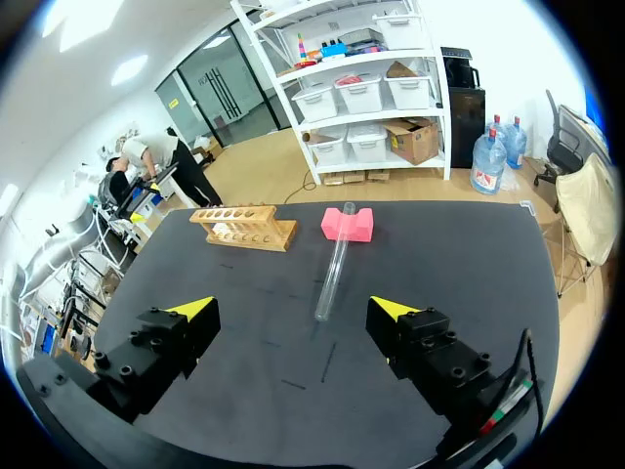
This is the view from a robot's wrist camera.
**Question:** How much is the distance from pixel 381,143 to pixel 278,154? I need it in centimetres.
**Answer:** 163 cm

**Question:** Who's farther from the camera here, pixel 381,143 or pixel 307,171?
**Answer:** pixel 307,171

**Question:** Quick one: depth of pixel 352,150? I need it in centimetres.
**Answer:** 162 cm

**Question:** I'd like to know which is nearer the camera: pixel 210,250 or pixel 459,167.
**Answer:** pixel 210,250

**Question:** Is pixel 363,64 nearer to the camera than pixel 278,154, or the other way round?
**Answer:** pixel 363,64

**Question:** Pixel 210,250 and pixel 459,167: distance? I need it in centimetres.
**Answer:** 186 cm

